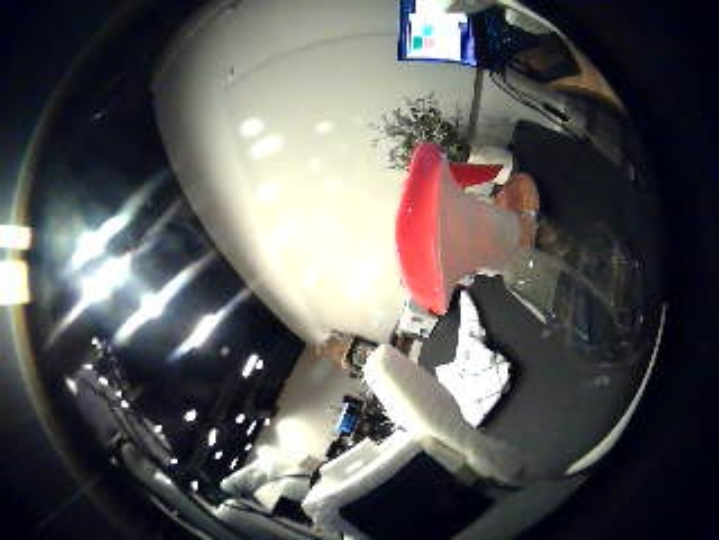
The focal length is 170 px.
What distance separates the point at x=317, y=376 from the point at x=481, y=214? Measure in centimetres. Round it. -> 589 cm
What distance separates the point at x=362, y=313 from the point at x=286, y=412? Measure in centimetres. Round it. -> 489 cm
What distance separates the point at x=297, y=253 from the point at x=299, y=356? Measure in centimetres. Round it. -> 517 cm
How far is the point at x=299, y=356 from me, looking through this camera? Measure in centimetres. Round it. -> 535 cm
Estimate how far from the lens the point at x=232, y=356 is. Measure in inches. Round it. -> 122 in
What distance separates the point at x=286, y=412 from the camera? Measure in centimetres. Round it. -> 388 cm
